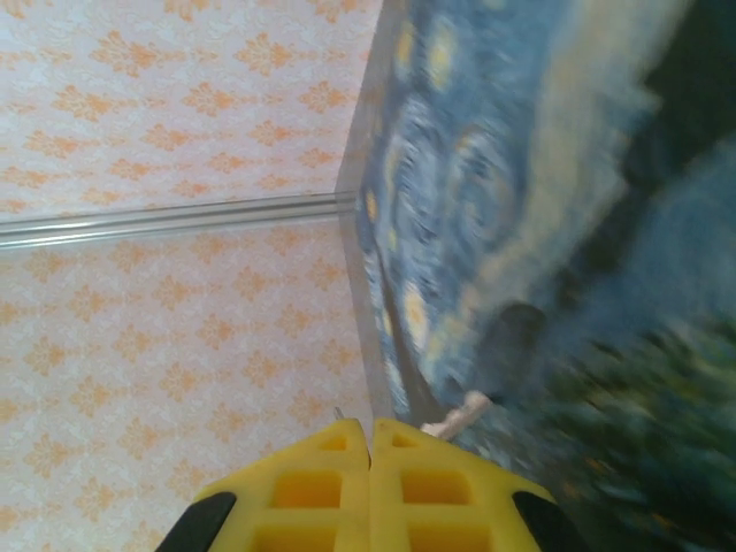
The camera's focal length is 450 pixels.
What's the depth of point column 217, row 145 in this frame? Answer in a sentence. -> The camera is 57.4cm from point column 217, row 145.
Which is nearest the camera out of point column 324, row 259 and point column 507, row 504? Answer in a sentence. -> Point column 507, row 504 is nearer the lens.
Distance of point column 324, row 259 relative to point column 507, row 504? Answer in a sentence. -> It comes to 72.2cm.
